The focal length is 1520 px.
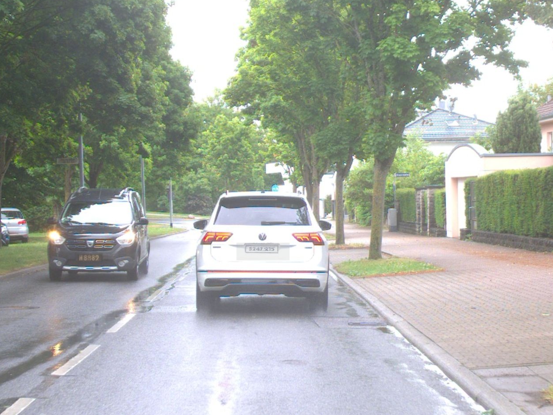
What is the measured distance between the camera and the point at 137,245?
29.5 meters

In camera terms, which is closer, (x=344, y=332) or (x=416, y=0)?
(x=344, y=332)

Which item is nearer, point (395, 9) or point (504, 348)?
point (504, 348)

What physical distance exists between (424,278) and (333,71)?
23141 millimetres

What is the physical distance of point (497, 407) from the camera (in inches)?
444

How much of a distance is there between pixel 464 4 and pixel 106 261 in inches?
460

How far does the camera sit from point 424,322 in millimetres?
18162

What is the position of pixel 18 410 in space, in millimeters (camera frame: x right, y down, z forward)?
(-1787, 1393, 10495)

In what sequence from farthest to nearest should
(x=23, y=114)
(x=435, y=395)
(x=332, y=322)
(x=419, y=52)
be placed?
(x=23, y=114) > (x=419, y=52) > (x=332, y=322) > (x=435, y=395)

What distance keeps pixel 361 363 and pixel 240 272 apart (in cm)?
556

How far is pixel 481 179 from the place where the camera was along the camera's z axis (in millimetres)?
52782

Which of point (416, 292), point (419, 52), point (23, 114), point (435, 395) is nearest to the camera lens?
point (435, 395)

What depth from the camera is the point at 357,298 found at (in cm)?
2332

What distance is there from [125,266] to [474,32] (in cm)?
944

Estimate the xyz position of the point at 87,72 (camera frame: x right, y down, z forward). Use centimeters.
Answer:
(-506, -360, 4073)

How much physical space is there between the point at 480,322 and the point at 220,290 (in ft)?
12.0

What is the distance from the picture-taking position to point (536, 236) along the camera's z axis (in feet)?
134

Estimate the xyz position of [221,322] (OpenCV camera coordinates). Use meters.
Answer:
(-0.69, 1.43, 18.87)

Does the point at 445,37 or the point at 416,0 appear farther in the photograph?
the point at 416,0

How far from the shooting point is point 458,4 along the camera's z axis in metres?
34.7

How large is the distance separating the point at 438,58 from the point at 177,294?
12085mm

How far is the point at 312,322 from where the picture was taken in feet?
60.6

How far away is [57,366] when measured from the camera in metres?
13.4
